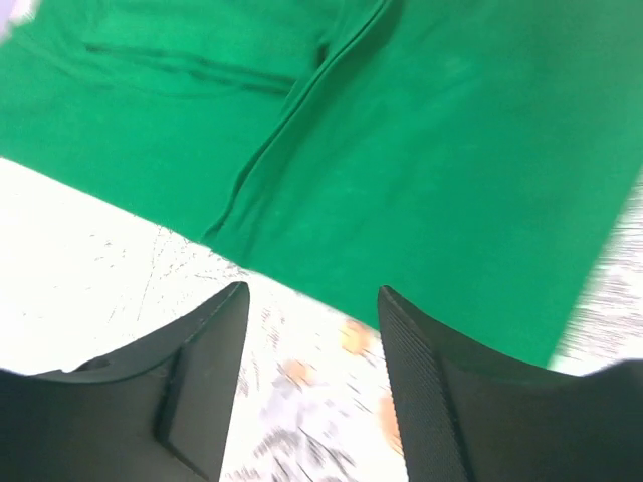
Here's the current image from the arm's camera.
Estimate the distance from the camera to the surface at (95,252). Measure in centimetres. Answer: 26.0 centimetres.
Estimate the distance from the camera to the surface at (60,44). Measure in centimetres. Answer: 27.0 centimetres.
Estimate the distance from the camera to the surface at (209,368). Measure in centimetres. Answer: 9.7 centimetres.
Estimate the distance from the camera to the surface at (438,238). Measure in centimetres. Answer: 21.5 centimetres.
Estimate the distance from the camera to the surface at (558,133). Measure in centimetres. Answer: 20.9 centimetres.
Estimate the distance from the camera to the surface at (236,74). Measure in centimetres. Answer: 23.6 centimetres.
